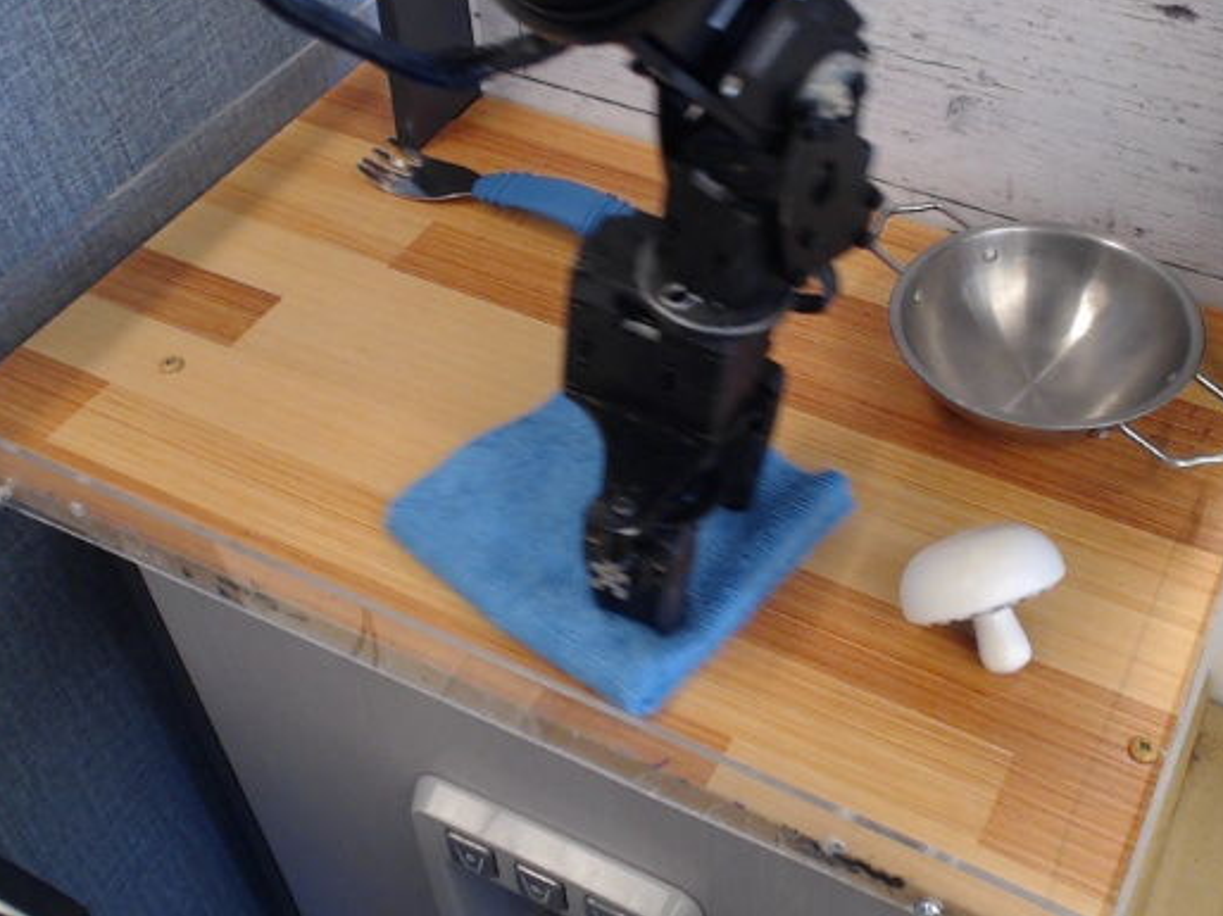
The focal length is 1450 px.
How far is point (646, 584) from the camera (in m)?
0.39
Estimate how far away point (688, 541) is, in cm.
38.2
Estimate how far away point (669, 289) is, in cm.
35.8
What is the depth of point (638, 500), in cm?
36.7
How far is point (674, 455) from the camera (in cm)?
38.0
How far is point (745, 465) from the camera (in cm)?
44.4
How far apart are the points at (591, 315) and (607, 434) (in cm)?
3.2
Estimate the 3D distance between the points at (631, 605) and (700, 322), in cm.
10.2
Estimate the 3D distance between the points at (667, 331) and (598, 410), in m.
0.04
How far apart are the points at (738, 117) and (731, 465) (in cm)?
17.4
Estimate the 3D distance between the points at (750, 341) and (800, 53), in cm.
9.9
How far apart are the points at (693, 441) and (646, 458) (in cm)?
1.5
